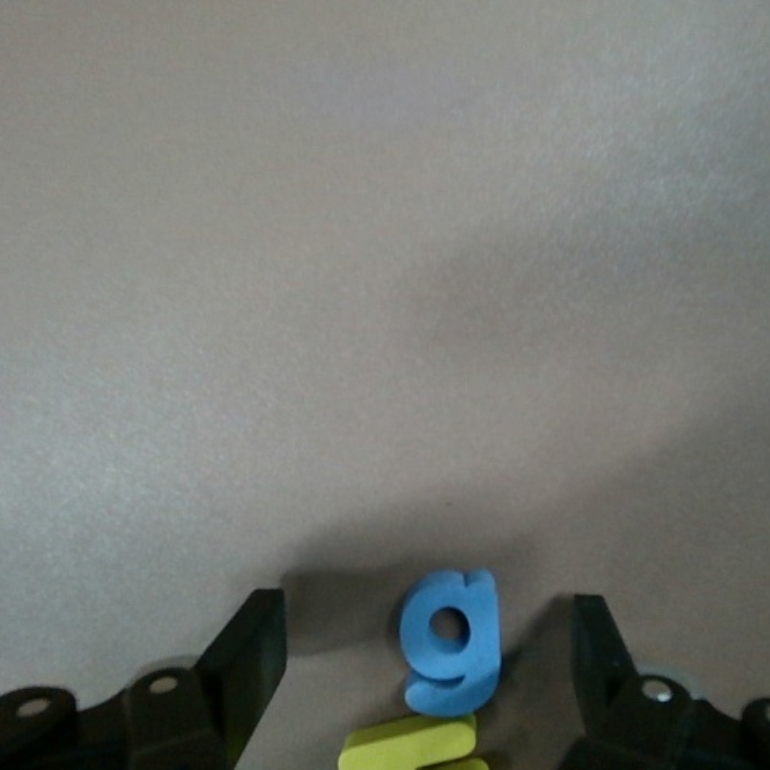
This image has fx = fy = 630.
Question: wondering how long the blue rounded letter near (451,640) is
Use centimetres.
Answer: close to 3.4 cm

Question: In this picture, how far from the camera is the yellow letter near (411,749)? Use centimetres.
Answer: 14.9 cm, roughly.

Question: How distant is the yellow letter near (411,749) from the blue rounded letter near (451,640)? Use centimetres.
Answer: Estimated: 2.7 cm.

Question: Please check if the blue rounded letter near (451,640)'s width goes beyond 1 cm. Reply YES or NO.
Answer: YES

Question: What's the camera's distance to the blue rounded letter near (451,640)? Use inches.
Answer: 6.1 in from the camera.

